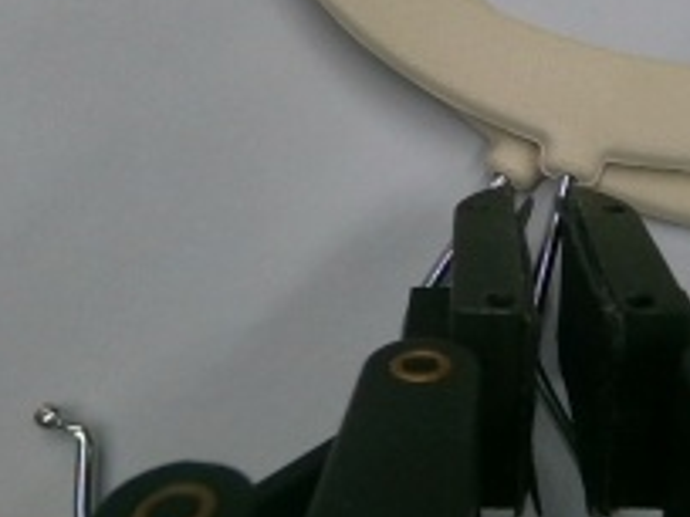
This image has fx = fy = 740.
(1) What's the distance from my viewpoint to pixel 302,76, in cm? Digits only.
Solution: 12.2
(2) Camera distance of pixel 522,190, in cm? Digits only.
Solution: 10.9
(3) what is distance of pixel 52,5 to the camera
(in cm) Digits only.
Solution: 13.0
(4) Tell me the distance between the camera and pixel 235,457. (in cm) Digits only.
Solution: 10.6
